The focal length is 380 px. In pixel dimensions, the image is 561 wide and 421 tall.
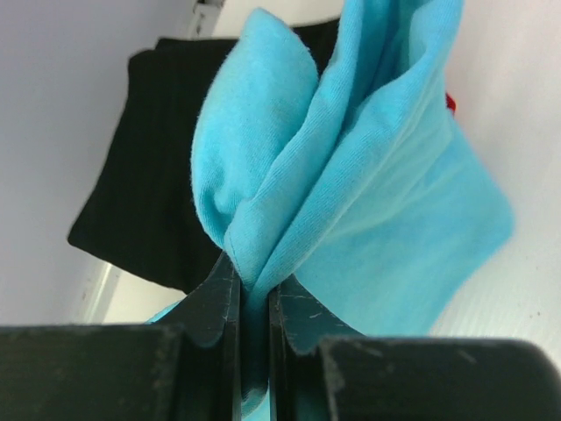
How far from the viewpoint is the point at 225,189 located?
4.38 inches

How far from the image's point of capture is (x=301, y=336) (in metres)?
0.071

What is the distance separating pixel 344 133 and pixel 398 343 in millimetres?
87

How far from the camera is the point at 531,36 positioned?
0.272m

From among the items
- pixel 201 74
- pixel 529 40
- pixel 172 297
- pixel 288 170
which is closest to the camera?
pixel 288 170

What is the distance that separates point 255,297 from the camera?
101mm

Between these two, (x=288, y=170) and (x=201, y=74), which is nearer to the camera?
(x=288, y=170)

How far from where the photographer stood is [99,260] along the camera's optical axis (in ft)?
1.475

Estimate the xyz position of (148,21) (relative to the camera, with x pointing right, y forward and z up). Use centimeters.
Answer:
(-15.5, 43.2, 22.2)

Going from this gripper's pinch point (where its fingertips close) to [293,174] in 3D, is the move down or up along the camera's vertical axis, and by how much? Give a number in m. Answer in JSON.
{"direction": "up", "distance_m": 0.029}

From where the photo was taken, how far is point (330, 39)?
0.285 meters

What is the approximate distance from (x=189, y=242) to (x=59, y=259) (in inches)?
9.26

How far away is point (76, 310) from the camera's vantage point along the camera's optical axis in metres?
0.458

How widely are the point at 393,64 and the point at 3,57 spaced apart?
14.18 inches

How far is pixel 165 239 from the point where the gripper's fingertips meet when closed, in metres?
0.190

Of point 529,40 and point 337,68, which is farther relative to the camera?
point 529,40

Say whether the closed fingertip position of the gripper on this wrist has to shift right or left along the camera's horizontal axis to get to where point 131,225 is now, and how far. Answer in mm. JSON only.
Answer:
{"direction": "left", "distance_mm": 122}

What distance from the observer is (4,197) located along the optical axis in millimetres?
366

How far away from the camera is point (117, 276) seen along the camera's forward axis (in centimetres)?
42.2

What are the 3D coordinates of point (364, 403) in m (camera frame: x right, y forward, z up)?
(0.007, 0.031, -0.015)

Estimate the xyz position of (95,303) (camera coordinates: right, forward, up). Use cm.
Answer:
(-22.2, 44.0, -11.2)

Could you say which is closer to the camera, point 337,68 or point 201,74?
point 337,68

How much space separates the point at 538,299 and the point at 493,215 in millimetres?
60

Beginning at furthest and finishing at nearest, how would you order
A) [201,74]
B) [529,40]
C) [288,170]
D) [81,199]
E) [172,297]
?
[81,199] → [172,297] → [201,74] → [529,40] → [288,170]

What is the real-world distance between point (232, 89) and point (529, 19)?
0.882 ft

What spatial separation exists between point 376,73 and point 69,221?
42.5 centimetres

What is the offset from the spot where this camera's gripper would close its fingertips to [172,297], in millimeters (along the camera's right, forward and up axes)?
(-100, 230, -69)
